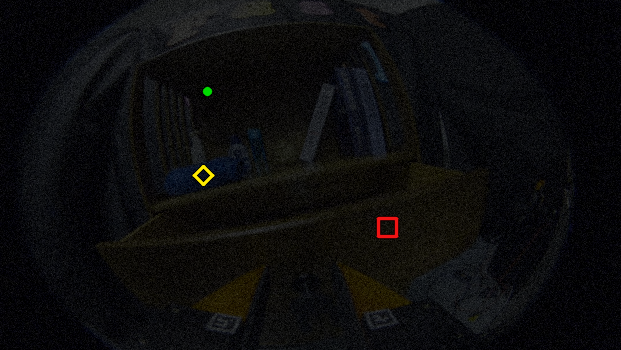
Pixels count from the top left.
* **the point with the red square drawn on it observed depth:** 16 cm.
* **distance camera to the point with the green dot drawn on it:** 56 cm.
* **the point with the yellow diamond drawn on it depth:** 33 cm.
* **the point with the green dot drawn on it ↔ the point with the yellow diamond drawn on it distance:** 45 cm.
